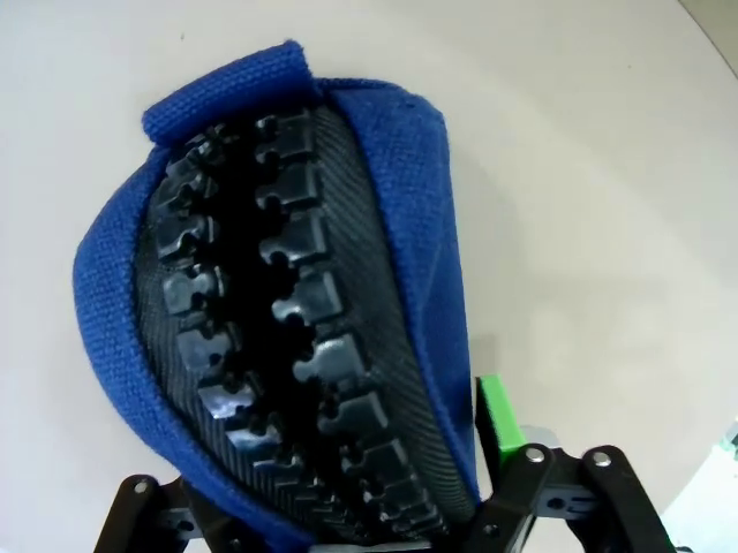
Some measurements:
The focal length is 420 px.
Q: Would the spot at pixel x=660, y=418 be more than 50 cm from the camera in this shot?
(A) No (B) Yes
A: A
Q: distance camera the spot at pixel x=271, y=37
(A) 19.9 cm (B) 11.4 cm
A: B
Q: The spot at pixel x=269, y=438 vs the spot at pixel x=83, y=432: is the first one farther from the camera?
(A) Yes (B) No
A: B
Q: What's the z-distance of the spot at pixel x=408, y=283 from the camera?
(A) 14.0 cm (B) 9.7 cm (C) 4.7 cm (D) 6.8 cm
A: D
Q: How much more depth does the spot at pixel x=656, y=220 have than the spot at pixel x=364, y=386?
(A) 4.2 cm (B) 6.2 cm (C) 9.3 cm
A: C
